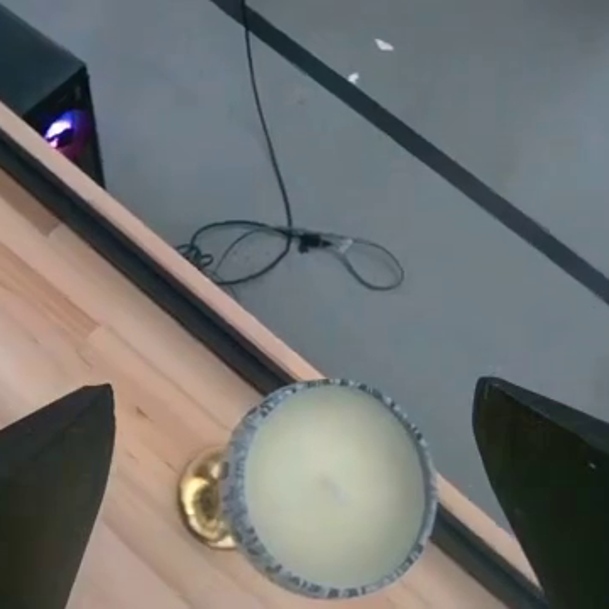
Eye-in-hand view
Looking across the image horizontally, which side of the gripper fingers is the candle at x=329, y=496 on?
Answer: Right.
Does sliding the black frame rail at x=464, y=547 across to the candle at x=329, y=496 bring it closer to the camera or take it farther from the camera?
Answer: Closer.
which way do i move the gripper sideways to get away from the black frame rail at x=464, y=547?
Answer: Left.
